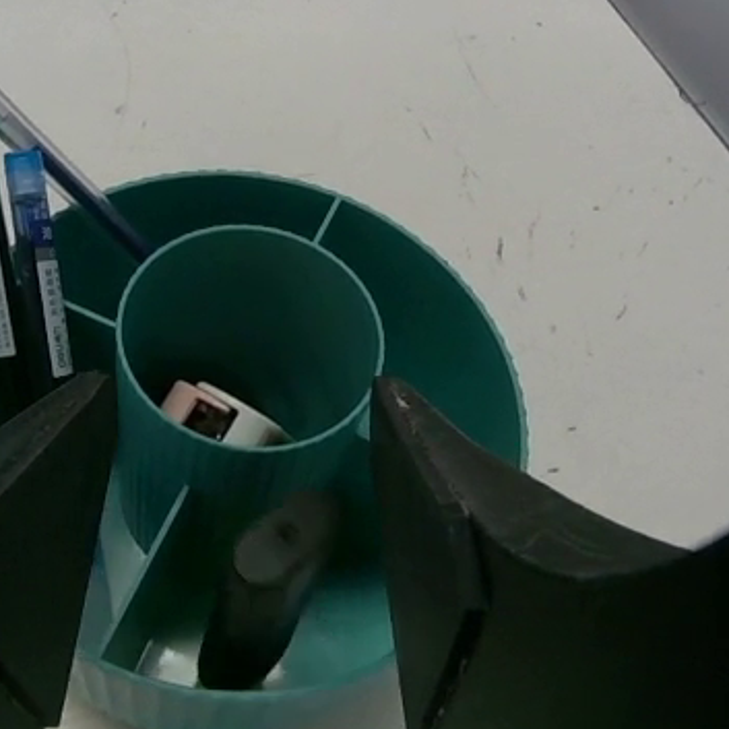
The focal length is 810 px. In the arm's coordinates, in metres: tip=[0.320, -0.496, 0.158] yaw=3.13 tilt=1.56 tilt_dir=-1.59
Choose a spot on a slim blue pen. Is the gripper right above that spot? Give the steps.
Slim blue pen: at (27, 139)
Where the gripper would land: (213, 480)
Error right in the image ≈ -0.053 m
Error up in the image ≈ 0.081 m
Image right, in the arm's axes = (cos(yaw), sin(yaw)) = (cos(3.13), sin(3.13)) = (-1.000, 0.012)
Image up, in the arm's axes = (-sin(yaw), cos(yaw)) = (-0.012, -1.000)
Move = error right × image right + error up × image up = -0.053 × (-1.000, 0.012) + 0.081 × (-0.012, -1.000) = (0.052, -0.082) m
New position = tip + move = (0.320, -0.496) + (0.052, -0.082) = (0.372, -0.578) m
Length of the move = √(0.052² + (-0.082)²) = 0.097 m
Lined up (within 0.02 m)? 0.097 ≥ 0.02, so no
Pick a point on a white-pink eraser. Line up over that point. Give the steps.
White-pink eraser: at (224, 411)
Where the gripper would land: (213, 480)
Error right in the image ≈ 0.004 m
Error up in the image ≈ 0.025 m
Image right, in the arm's axes = (cos(yaw), sin(yaw)) = (cos(3.13), sin(3.13)) = (-1.000, 0.012)
Image up, in the arm's axes = (-sin(yaw), cos(yaw)) = (-0.012, -1.000)
Move = error right × image right + error up × image up = 0.004 × (-1.000, 0.012) + 0.025 × (-0.012, -1.000) = (-0.004, -0.025) m
New position = tip + move = (0.320, -0.496) + (-0.004, -0.025) = (0.316, -0.521) m
Length of the move = √((-0.004)² + (-0.025)²) = 0.025 m
Lined up already (within 0.02 m)? 0.025 ≥ 0.02, so no
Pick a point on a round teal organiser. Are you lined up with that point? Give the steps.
Round teal organiser: at (451, 337)
Where the gripper would land: (213, 480)
Error right in the image ≈ 0.071 m
Error up in the image ≈ 0.062 m
Image right, in the arm's axes = (cos(yaw), sin(yaw)) = (cos(3.13), sin(3.13)) = (-1.000, 0.012)
Image up, in the arm's axes = (-sin(yaw), cos(yaw)) = (-0.012, -1.000)
Move = error right × image right + error up × image up = 0.071 × (-1.000, 0.012) + 0.062 × (-0.012, -1.000) = (-0.072, -0.061) m
New position = tip + move = (0.320, -0.496) + (-0.072, -0.061) = (0.248, -0.557) m
Length of the move = √((-0.072)² + (-0.061)²) = 0.094 m
Lined up (within 0.02 m)? 0.094 ≥ 0.02, so no
